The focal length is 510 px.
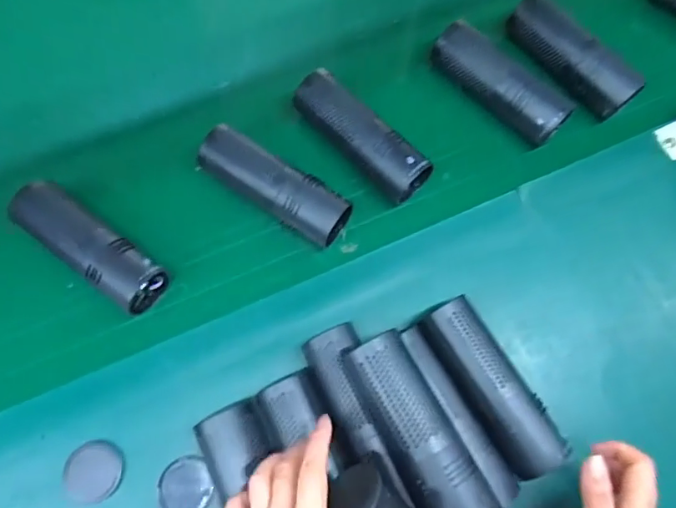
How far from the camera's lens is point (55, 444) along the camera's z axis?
47.3cm

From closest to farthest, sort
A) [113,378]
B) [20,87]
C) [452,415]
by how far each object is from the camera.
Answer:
[452,415], [113,378], [20,87]

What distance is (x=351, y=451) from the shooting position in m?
0.439

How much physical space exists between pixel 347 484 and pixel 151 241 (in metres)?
0.323

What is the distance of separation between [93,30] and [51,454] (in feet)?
1.529

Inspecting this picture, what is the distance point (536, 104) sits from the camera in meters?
0.548

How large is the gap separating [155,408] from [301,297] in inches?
6.99

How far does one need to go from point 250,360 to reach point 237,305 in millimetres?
59

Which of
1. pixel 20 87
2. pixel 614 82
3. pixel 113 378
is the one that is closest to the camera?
pixel 113 378

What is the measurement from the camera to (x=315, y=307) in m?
0.529

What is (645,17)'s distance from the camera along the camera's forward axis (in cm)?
67.4

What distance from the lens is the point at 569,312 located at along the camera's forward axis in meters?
0.522

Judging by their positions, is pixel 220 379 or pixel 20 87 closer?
pixel 220 379

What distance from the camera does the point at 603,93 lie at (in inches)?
22.32

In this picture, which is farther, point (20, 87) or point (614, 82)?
point (20, 87)

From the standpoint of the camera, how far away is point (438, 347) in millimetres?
468

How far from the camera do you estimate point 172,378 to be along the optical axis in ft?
1.665

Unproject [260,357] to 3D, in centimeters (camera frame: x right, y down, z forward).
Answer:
(-7.8, 10.4, 51.6)

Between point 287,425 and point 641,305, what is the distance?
14.81 inches

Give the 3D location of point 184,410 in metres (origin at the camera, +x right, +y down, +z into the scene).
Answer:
(-0.149, 0.152, 0.498)

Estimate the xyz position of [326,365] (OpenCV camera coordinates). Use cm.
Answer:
(-1.0, 9.8, 45.2)

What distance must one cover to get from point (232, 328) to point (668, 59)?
64.2cm

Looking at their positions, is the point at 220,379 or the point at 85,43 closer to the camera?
the point at 220,379
